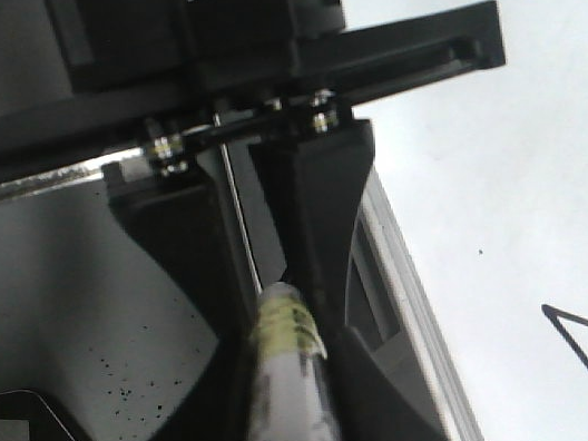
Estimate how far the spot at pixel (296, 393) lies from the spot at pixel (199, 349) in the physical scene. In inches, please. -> approx 45.0in
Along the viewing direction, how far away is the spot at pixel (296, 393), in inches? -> About 3.4in from the camera.
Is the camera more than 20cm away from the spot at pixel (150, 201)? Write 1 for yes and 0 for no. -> 0
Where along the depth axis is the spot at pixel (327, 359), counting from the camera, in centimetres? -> It's roughly 9.9cm from the lens.
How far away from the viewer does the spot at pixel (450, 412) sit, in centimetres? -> Close to 31.0cm.
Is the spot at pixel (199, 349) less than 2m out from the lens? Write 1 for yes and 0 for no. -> 1
